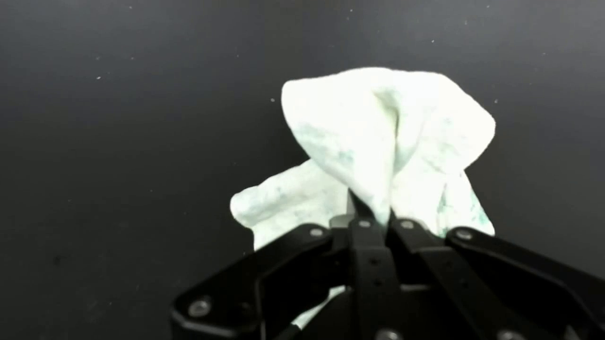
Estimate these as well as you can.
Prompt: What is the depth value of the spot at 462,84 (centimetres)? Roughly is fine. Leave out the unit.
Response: 22

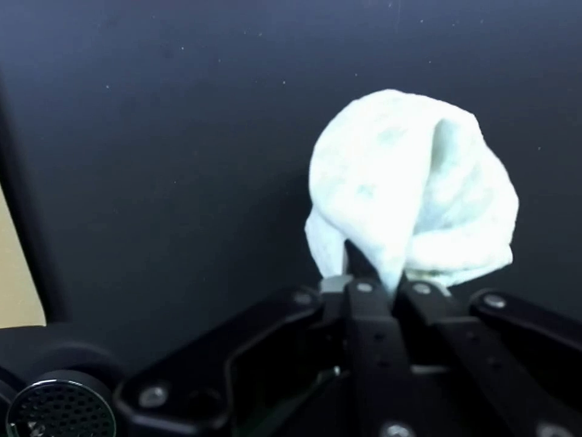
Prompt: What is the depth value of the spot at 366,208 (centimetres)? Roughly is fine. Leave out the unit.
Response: 14

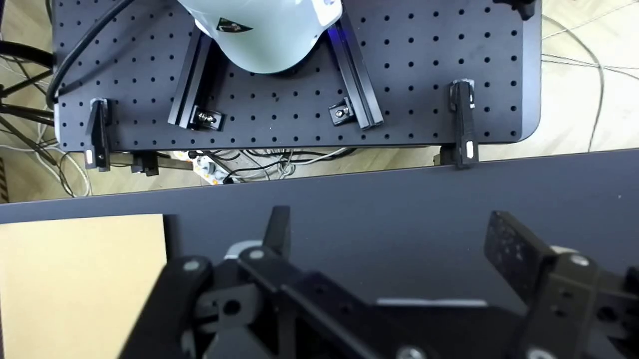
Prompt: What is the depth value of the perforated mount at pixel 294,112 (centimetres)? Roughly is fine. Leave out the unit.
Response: 50

